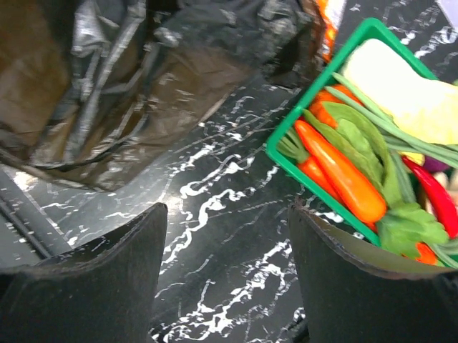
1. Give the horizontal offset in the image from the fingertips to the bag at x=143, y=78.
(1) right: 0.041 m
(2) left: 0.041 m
(2)
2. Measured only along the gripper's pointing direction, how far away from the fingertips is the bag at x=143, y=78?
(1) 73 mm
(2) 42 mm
(2)
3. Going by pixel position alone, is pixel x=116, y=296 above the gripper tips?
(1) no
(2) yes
(1)
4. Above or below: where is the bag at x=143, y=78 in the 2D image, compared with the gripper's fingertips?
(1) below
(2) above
(2)
